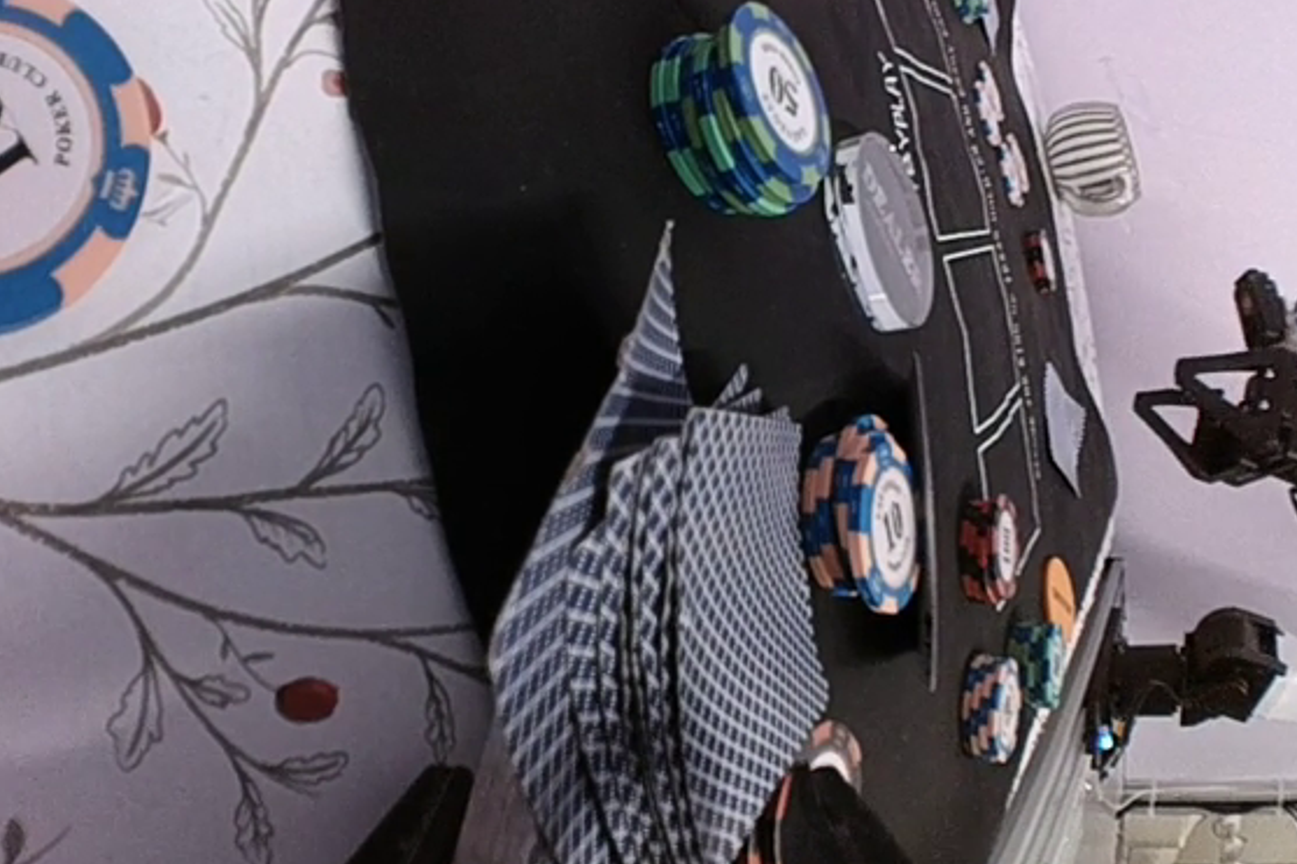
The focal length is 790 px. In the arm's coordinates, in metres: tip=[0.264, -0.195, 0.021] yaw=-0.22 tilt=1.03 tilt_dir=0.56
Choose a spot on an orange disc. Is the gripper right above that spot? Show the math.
Orange disc: pixel (1055, 583)
Where the gripper would land: (603, 795)
Error right in the picture ≈ 0.367 m
Error up in the picture ≈ 0.010 m
Picture right, in the arm's axes = (cos(yaw), sin(yaw)) = (cos(-0.22), sin(-0.22)) = (0.976, -0.218)
Picture up, in the arm's axes = (-sin(yaw), cos(yaw)) = (0.218, 0.976)
Move = error right * picture right + error up * picture up = 0.367 * (0.976, -0.218) + 0.010 * (0.218, 0.976) = (0.360, -0.070) m
Goal = tip + move = (0.264, -0.195) + (0.360, -0.070) = (0.624, -0.265) m
Distance to move = sqrt(0.360^2 + (-0.070)^2) = 0.367 m
Lined up (within 0.02 m)? 0.367 >= 0.02, so no
